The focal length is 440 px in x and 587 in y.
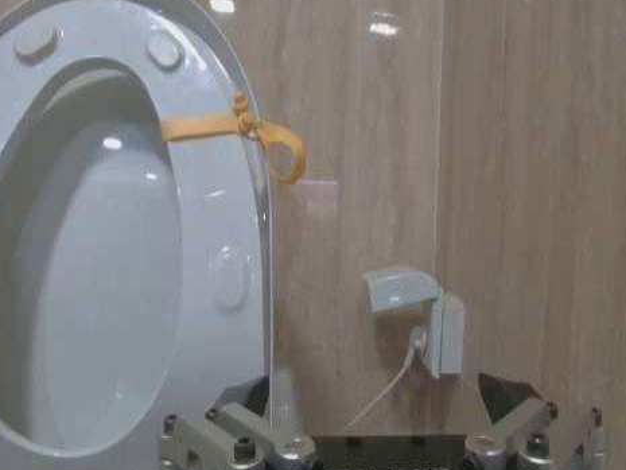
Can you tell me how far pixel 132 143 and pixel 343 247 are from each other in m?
0.392

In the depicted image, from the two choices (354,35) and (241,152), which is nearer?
(241,152)

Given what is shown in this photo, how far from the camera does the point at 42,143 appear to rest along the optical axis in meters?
0.493

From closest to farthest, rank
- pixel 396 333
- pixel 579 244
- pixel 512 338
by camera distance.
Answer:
pixel 579 244
pixel 512 338
pixel 396 333

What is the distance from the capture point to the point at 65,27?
510mm

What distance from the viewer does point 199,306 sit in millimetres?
425

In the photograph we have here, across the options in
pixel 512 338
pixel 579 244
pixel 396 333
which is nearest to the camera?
pixel 579 244

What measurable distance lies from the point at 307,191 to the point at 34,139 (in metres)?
0.427

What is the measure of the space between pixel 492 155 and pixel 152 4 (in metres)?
0.507

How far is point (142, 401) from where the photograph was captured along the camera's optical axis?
19.46 inches

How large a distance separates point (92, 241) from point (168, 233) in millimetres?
84

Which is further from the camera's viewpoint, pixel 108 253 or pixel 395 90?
pixel 395 90

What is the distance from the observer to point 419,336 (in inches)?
29.35

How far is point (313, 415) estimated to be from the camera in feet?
2.580

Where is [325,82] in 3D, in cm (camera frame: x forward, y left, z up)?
(82.1, -2.5, 21.4)

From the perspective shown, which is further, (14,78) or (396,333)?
(396,333)

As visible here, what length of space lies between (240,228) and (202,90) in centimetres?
13.5

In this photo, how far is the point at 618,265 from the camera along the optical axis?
389mm

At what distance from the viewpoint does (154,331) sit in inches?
19.86

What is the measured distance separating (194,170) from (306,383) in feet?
1.409

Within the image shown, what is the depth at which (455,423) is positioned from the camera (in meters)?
0.748

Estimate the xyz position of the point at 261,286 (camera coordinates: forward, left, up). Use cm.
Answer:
(42.8, 4.8, -3.7)

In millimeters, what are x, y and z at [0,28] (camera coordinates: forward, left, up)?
(532, 350, 174)
